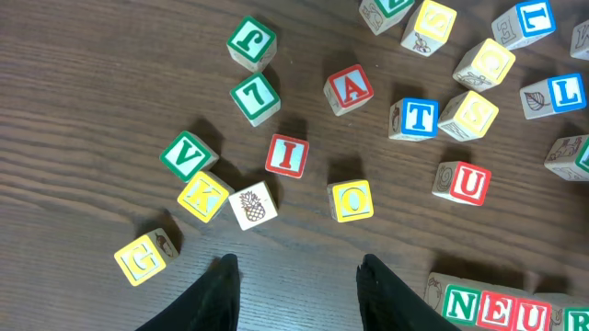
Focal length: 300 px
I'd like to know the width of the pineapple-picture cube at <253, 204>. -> Close to 3.1 centimetres.
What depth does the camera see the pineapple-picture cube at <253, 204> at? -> Estimated at 23.3 centimetres.
